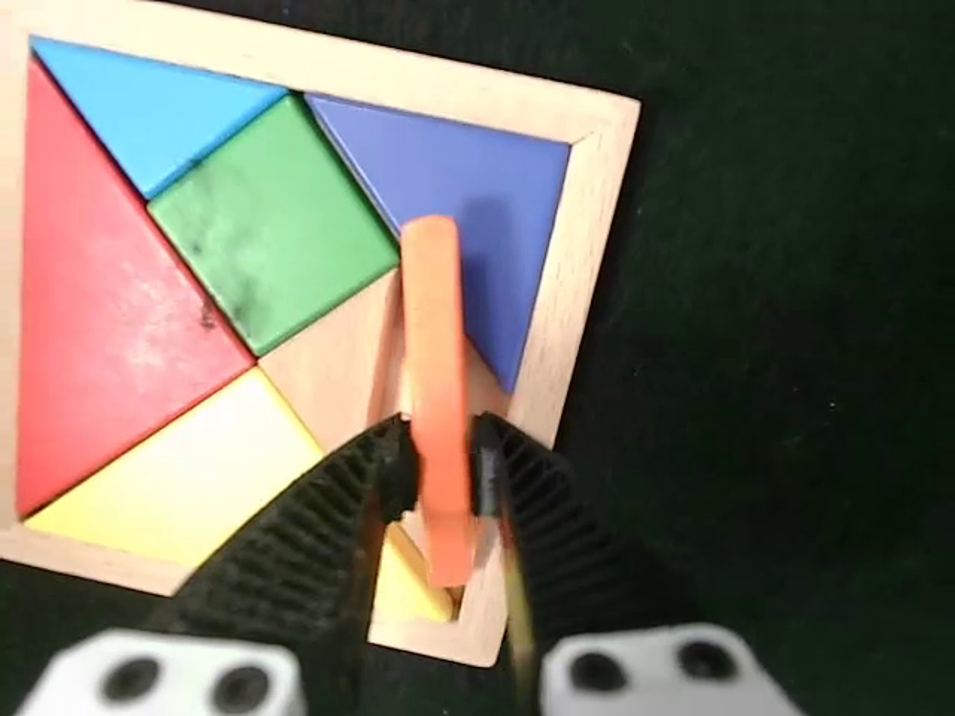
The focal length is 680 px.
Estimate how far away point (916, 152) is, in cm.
12.4
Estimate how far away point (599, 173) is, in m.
0.126
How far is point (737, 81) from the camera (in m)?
0.124
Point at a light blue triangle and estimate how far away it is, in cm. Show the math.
Pixel: (151, 105)
Edge pixels: (134, 184), (159, 63)
Size in the image = √((159 - 134)² + (184 - 63)²) = 124 px
Actual size ≈ 2.3 cm
Distance = focal length × actual size / size in the image = 680 × 2.3 / 124 = 12.6 cm
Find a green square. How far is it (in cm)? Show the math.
Pixel: (276, 239)
Edge pixels: (220, 147), (332, 309)
Size in the image = √((332 - 220)² + (309 - 147)²) = 197 px
Actual size ≈ 3.7 cm
Distance = focal length × actual size / size in the image = 680 × 3.7 / 197 = 12.8 cm
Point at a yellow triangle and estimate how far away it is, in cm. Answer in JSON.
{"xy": [193, 470], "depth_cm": 14.9}
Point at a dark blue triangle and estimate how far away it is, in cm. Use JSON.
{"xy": [461, 172], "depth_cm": 12.8}
